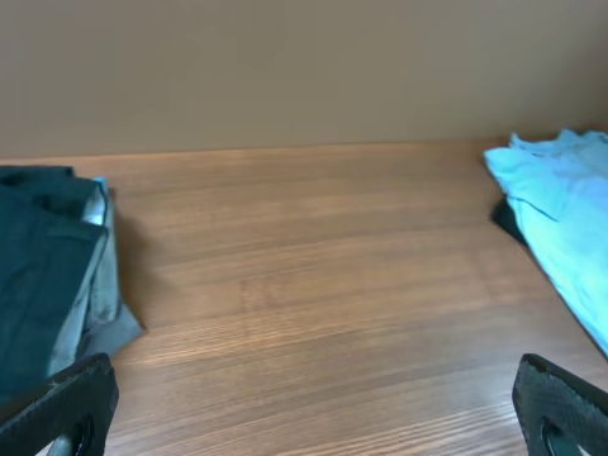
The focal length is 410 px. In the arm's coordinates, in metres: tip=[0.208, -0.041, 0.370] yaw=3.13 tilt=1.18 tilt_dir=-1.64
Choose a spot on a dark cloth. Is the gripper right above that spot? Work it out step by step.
Dark cloth: at (4, 240)
Where the gripper would land: below the image
Gap right in the image: about -0.273 m
Gap up in the image: about 0.218 m
Image right, in the arm's axes = (cos(yaw), sin(yaw)) = (cos(3.13), sin(3.13)) = (-1.000, 0.012)
Image up, in the arm's axes = (-sin(yaw), cos(yaw)) = (-0.012, -1.000)
Move = gap right * image right + gap up * image up = -0.273 * (-1.000, 0.012) + 0.218 * (-0.012, -1.000) = (0.270, -0.221) m
Target = tip + move = (0.208, -0.041) + (0.270, -0.221) = (0.478, -0.262) m
Length of the move = sqrt(0.270^2 + (-0.221)^2) = 0.349 m
Lined up (within 0.02 m)? 0.349 >= 0.02, so no
